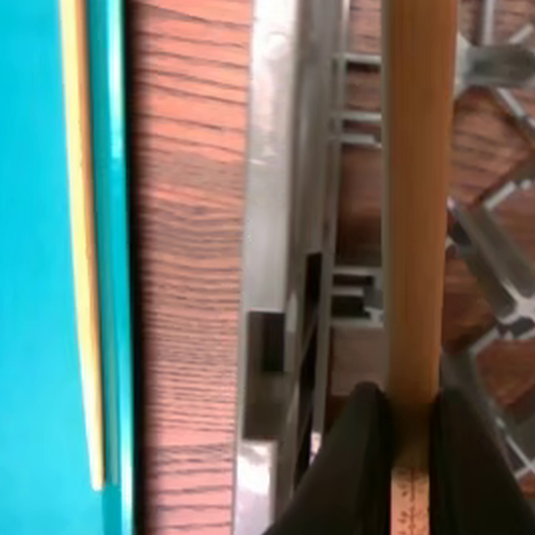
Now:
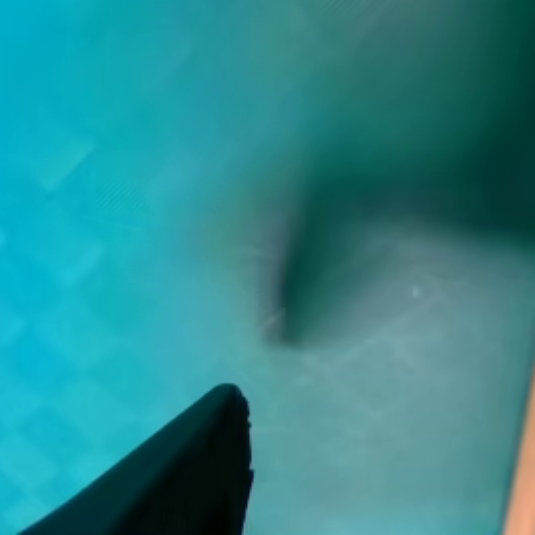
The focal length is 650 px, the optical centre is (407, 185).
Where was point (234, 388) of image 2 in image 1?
on the gripper
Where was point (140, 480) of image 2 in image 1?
on the gripper
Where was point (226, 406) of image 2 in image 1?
on the gripper
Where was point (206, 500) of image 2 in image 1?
on the gripper
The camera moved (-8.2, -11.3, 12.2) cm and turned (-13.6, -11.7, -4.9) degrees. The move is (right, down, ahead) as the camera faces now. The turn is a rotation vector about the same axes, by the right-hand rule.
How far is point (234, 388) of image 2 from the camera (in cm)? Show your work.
Same point in image 1: it moves with the camera, so can't triangulate
Depth ≈ 9.1 cm
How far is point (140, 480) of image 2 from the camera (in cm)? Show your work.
Same point in image 1: it moves with the camera, so can't triangulate
Depth ≈ 6.5 cm
